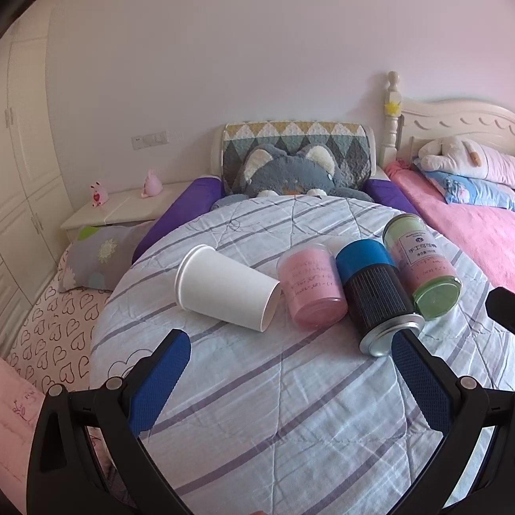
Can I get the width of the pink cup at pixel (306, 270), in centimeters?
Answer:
around 5.4cm
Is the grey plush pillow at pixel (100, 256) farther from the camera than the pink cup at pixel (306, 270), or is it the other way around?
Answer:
the grey plush pillow
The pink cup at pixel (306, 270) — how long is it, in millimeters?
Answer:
around 86mm
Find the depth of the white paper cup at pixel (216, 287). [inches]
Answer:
around 8.7in
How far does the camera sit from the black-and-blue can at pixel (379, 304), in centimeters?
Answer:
around 19.7cm
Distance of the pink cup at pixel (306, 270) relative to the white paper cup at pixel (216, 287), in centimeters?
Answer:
around 8.7cm
